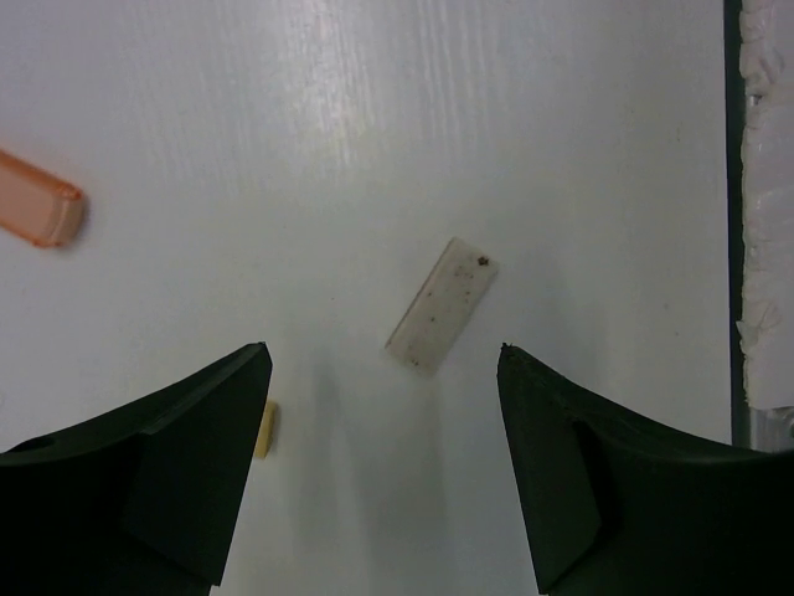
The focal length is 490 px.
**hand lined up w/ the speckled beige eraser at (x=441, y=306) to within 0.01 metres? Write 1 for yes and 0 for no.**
0

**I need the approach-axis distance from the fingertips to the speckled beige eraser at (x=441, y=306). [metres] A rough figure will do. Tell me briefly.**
0.04 metres along the approach axis.

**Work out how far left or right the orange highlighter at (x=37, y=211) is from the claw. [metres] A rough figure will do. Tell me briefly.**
Probably 0.13 metres to the left.

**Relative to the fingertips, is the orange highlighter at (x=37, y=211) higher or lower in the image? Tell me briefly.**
The orange highlighter at (x=37, y=211) is higher in the image.

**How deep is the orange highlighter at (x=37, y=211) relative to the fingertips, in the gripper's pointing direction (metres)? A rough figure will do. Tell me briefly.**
0.06 metres ahead.

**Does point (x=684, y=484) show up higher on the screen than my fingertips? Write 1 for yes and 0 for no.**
0.

